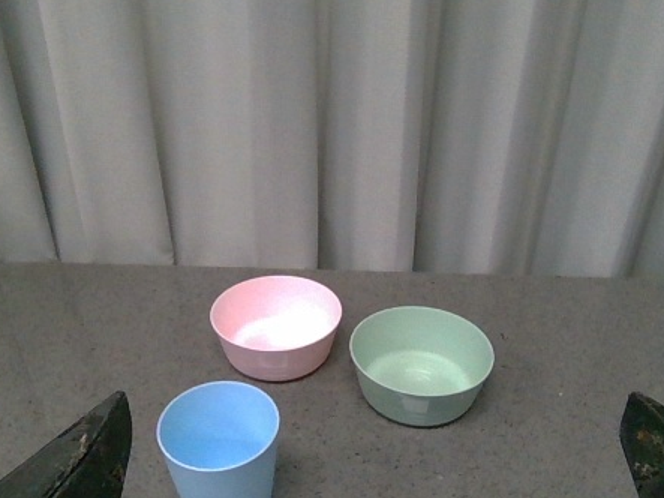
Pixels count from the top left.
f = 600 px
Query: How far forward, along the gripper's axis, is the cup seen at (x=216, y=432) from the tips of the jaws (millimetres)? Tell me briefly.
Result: Looks like 227 millimetres.
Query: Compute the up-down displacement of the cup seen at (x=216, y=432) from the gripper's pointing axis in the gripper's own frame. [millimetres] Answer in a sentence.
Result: Nudge it 232 millimetres down.
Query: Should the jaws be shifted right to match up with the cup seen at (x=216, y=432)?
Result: No
